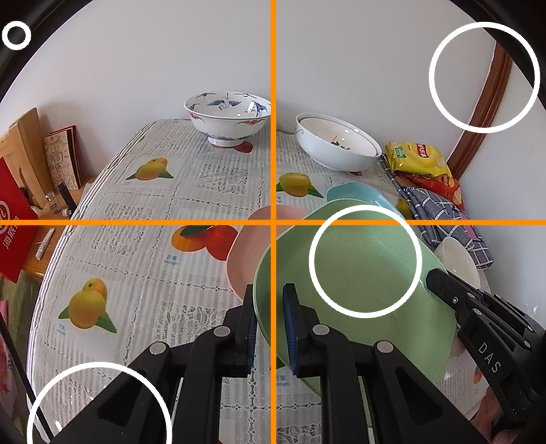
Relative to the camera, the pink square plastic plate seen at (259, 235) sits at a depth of 0.249m.
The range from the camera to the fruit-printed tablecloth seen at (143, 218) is 0.244m.
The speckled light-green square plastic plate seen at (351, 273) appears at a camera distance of 0.147m.
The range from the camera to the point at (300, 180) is 0.337m.
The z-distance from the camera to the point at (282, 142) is 0.437m.
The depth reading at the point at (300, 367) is 0.064m.
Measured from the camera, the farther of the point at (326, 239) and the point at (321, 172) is the point at (321, 172).
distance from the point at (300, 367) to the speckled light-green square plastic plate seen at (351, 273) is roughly 0.099m
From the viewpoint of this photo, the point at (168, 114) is 0.426m away.
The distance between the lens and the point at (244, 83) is 0.392m.
